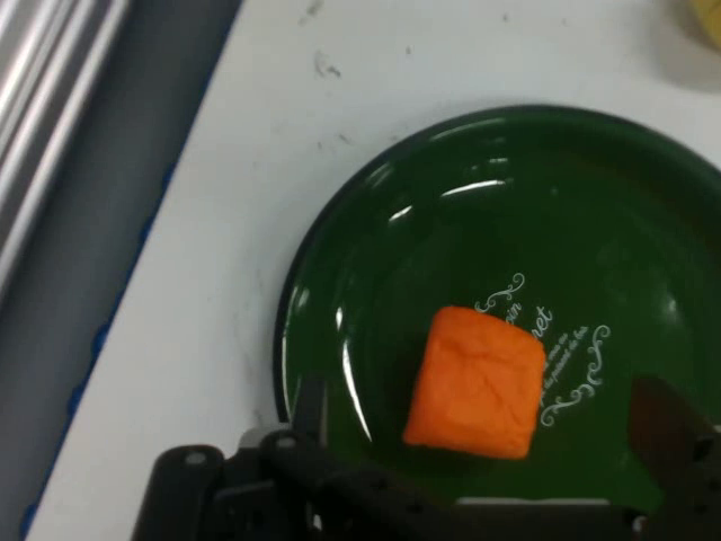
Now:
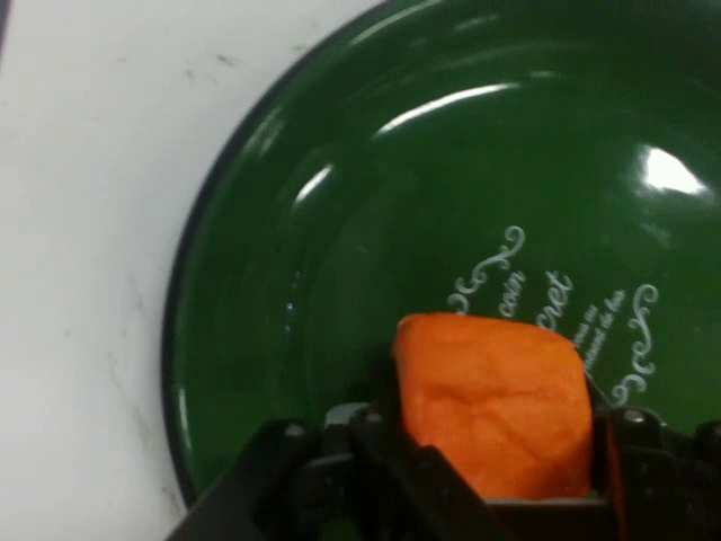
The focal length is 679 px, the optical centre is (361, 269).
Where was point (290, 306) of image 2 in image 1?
[360, 301]
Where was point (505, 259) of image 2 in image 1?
[510, 294]
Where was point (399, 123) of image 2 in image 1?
[451, 195]
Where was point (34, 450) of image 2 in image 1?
[172, 372]
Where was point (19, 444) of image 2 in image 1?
[163, 367]
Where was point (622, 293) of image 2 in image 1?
[586, 328]
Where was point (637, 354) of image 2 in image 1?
[590, 370]
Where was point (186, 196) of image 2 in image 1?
[303, 222]
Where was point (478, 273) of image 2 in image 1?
[490, 300]
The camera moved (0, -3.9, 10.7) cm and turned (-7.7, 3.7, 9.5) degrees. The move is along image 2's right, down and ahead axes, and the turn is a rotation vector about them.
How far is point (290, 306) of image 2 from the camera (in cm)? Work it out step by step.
Match in image 1: (360, 301)
Lens distortion: small
Corrected for the turn = (360, 301) rotated by (7.7, -3.7, -9.5) degrees = (314, 213)
Parallax in y = 213 - 306 = -93 px
Pixels from centre = 213 - 269 = -56 px
Depth = (focal length * move down - pixels from centre * move ahead) / parallax = (679 * (-3.9) - (-56) * 10.7) / (-93) = (-2648.1 - (-599.2)) / (-93) = -2048.9 / (-93) = 22.0 cm
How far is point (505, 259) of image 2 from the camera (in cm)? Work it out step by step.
Match in image 1: (510, 294)
Lens distortion: small
Corrected for the turn = (510, 294) rotated by (7.7, -3.7, -9.5) degrees = (460, 182)
Parallax in y = 182 - 259 = -77 px
Pixels from centre = 182 - 269 = -87 px
Depth = (focal length * move down - pixels from centre * move ahead) / parallax = (679 * (-3.9) - (-87) * 10.7) / (-77) = (-2648.1 - (-930.9)) / (-77) = -1717.2 / (-77) = 22.3 cm
